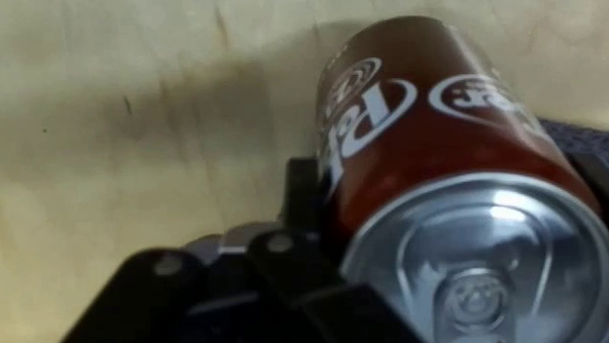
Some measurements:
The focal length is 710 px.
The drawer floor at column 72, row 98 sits 262 mm from the camera.
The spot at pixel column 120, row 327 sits 103 mm from the camera.
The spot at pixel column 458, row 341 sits 136 mm from the camera.
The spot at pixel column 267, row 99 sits 257 mm from the camera.
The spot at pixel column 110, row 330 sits 103 mm from the camera.
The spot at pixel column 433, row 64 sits 163 mm from the camera.
